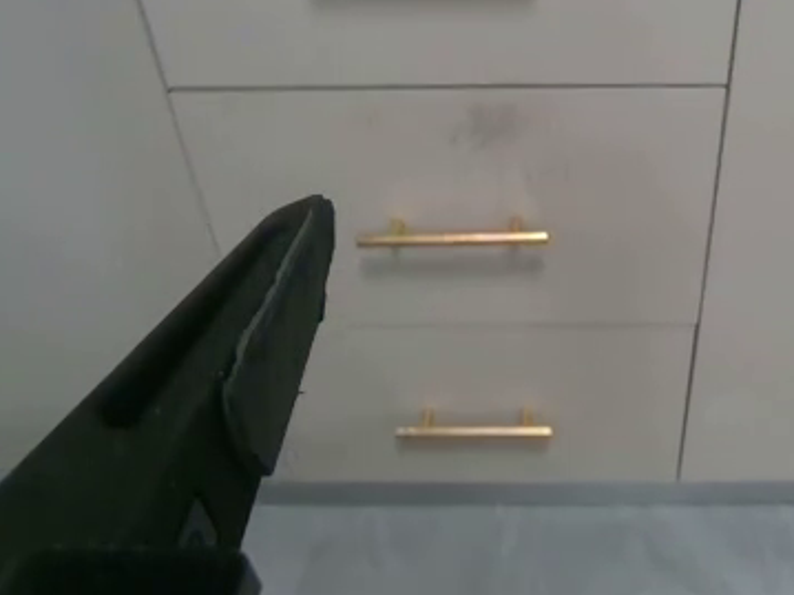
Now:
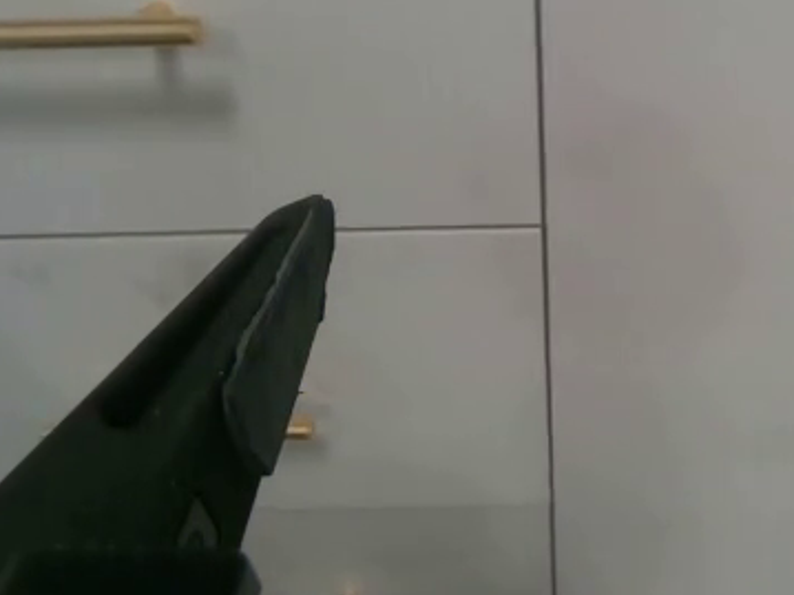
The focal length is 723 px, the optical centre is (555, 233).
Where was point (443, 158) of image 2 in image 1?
[666, 29]
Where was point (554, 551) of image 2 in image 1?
[687, 374]
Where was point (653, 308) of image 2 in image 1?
[793, 151]
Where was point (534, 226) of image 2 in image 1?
[721, 86]
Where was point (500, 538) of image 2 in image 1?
[650, 357]
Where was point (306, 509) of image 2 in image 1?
[508, 328]
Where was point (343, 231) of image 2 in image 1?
[587, 85]
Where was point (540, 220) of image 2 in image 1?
[726, 80]
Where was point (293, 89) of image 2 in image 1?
out of view
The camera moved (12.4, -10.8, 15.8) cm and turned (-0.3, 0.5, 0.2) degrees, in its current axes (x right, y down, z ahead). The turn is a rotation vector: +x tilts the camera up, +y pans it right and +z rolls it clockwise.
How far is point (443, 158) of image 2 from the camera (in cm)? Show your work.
Same point in image 1: (666, 29)
Lens distortion: small
Without the rotation = (666, 29) rotated by (0.3, -0.5, -0.2) degrees = (659, 25)
Parallax in x = 659 - 443 = 216 px
Pixels from centre = 659 - 555 = 104 px
Depth = (focal length * move right - pixels from centre * move ahead) / parallax = (723 * 12.4 - 104 * 15.8) / 216 = (8965.2 - 1643.2) / 216 = 7322 / 216 = 33.9 cm
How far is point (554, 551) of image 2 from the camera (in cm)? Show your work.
Same point in image 1: (687, 374)
Lens distortion: small
Without the rotation = (687, 374) rotated by (0.3, -0.5, -0.2) degrees = (681, 369)
Parallax in y = 369 - 551 = -182 px
Pixels from centre = 369 - 233 = 136 px
Depth = (focal length * move down - pixels from centre * move ahead) / parallax = (723 * (-10.8) - 136 * 15.8) / (-182) = (-7808.4 - 2148.8) / (-182) = -9957.2 / (-182) = 54.7 cm
